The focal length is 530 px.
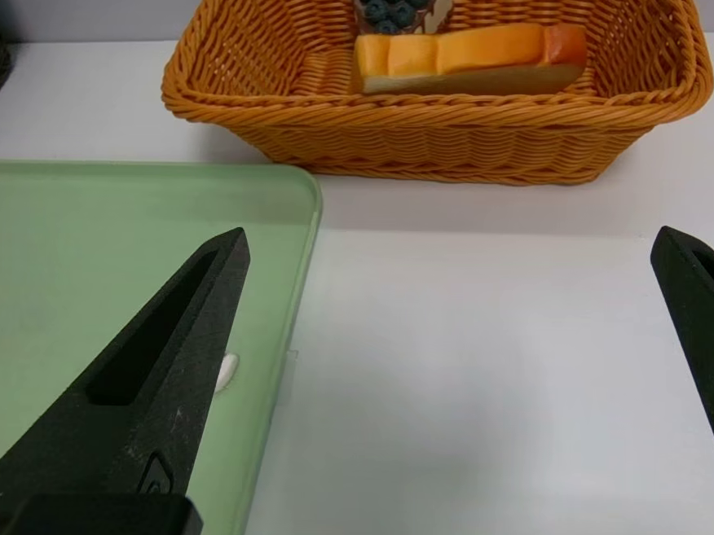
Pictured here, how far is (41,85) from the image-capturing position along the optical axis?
48.5 centimetres

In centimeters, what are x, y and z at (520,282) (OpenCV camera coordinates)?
(9.5, 0.8, 30.0)

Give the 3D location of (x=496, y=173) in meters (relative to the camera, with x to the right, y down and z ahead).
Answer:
(0.089, -0.059, 0.328)

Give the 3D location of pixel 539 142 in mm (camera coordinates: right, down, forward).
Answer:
(102, -69, 285)

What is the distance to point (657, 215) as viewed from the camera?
0.310 metres

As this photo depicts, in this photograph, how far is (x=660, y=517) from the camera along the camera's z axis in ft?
0.724

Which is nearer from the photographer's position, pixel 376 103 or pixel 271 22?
pixel 376 103

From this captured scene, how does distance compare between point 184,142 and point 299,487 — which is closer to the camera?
point 299,487

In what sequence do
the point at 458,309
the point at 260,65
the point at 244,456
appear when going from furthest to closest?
the point at 260,65 → the point at 458,309 → the point at 244,456

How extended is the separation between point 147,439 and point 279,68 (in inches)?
14.75

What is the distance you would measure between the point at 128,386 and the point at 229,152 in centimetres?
33.6

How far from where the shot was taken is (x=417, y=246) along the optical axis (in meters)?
0.325

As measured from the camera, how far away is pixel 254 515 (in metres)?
0.252

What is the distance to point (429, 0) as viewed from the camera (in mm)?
342

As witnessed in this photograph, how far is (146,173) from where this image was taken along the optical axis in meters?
0.390

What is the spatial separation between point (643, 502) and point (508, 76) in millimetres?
216

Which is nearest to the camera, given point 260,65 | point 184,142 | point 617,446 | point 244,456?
point 617,446

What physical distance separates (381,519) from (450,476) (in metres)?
0.037

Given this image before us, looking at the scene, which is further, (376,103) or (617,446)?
(376,103)

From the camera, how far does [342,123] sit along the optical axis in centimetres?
27.5

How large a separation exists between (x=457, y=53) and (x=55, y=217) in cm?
29.7

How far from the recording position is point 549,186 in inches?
13.22

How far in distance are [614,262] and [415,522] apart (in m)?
0.181
